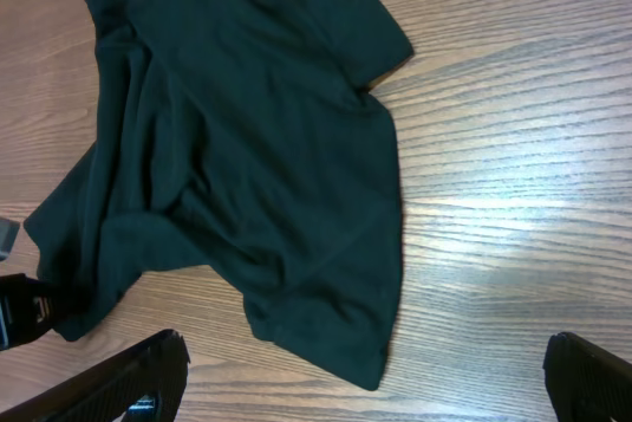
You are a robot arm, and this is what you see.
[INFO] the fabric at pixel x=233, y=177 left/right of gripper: left
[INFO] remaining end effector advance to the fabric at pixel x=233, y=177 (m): 0.286
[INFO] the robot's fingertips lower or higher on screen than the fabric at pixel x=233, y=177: lower
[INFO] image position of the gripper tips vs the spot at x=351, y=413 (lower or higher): higher
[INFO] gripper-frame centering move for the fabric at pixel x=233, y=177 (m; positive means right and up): -0.133, -0.056
